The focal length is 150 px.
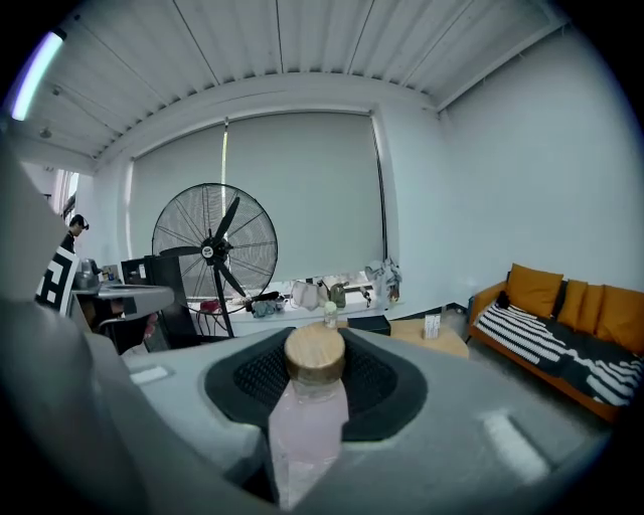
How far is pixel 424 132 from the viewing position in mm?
1285

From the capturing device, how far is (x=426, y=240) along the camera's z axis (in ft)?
4.699

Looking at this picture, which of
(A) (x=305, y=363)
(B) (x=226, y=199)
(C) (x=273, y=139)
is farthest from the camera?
(C) (x=273, y=139)

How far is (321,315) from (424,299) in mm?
1196

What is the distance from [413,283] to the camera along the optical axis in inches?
58.21

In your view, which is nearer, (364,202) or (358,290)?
(364,202)

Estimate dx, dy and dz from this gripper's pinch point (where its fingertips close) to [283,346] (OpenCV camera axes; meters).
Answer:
(-0.017, 0.008, -0.014)

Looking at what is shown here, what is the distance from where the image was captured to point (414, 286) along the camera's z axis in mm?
1484

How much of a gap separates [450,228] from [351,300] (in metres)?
1.428

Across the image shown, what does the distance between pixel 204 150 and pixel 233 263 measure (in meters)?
1.528

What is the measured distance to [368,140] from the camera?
57.78 inches

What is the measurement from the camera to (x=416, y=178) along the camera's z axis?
1.341 metres

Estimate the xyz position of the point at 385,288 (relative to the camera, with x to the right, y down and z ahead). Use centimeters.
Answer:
(63.2, 30.6, 136.3)

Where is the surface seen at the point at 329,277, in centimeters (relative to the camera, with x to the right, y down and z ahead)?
(11.2, 23.0, 164.5)

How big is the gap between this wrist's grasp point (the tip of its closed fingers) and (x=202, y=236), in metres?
0.952

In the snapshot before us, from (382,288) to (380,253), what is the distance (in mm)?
475

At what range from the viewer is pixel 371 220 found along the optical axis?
1615mm

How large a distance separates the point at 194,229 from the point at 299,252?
3.241 feet

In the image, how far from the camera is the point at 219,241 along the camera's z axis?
2.557 feet

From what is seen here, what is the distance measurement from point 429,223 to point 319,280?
1342 millimetres

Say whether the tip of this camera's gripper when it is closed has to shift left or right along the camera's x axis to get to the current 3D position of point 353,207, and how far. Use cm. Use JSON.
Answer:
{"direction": "right", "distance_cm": 37.6}

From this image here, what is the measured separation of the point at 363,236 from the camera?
1630 mm

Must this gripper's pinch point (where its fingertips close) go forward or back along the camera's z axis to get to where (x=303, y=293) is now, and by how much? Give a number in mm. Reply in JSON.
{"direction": "forward", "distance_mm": 1311}

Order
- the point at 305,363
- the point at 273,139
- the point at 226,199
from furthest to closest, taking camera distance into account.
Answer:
the point at 273,139 → the point at 226,199 → the point at 305,363

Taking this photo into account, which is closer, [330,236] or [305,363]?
[305,363]

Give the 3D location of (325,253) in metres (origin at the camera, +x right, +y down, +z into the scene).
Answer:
(0.066, -0.022, 1.603)

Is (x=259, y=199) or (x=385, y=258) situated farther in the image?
(x=385, y=258)
